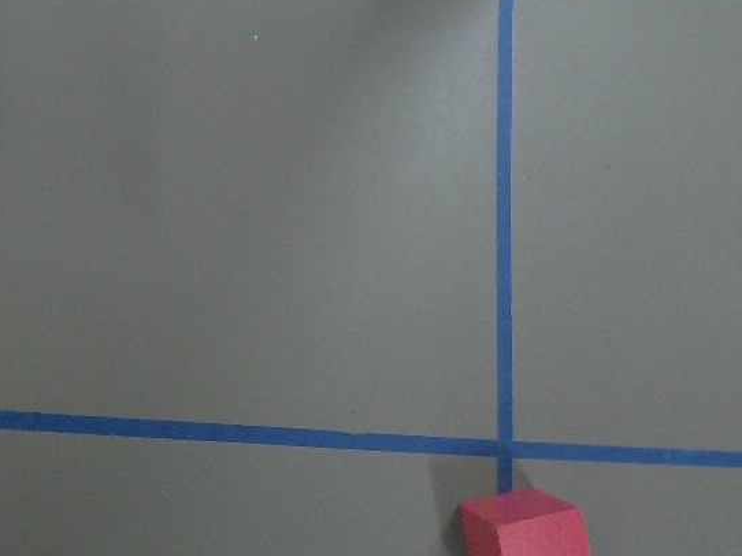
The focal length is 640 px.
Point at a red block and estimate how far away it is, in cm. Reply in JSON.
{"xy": [527, 522], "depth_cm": 33.4}
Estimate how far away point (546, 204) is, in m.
0.419
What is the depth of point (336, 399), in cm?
38.0
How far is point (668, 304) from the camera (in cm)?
41.9
